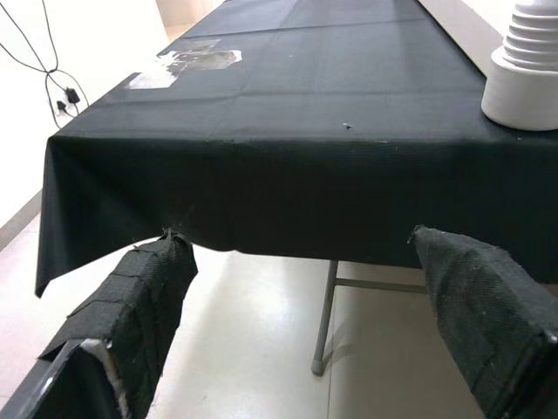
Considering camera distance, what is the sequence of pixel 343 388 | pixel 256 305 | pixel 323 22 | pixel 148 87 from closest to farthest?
1. pixel 148 87
2. pixel 323 22
3. pixel 343 388
4. pixel 256 305

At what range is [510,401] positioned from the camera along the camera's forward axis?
2.57 inches

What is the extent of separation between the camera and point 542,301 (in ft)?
0.208

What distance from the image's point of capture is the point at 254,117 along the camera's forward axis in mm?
292

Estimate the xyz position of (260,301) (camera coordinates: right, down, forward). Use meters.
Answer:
(-0.058, 0.253, 0.994)

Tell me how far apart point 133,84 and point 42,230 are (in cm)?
18.7

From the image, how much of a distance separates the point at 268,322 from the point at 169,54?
0.699m

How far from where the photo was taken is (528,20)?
0.645 feet

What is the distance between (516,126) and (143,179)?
11.22 inches

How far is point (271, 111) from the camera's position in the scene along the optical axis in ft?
0.977

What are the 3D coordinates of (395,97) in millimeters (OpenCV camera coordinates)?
(93, -92, 286)

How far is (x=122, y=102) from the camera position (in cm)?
35.6

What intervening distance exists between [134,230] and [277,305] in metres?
0.690

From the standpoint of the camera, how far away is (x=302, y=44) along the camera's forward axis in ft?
1.383

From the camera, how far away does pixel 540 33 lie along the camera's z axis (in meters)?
0.193

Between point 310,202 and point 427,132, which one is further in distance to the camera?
point 310,202

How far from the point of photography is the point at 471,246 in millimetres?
80

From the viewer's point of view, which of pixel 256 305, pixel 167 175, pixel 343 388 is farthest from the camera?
pixel 256 305

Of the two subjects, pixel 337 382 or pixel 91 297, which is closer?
pixel 91 297

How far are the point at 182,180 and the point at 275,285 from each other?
2.530 feet

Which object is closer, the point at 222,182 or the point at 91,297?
the point at 91,297

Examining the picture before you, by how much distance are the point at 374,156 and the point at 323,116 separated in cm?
5.8

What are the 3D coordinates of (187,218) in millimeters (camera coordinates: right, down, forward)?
(-85, 7, 321)
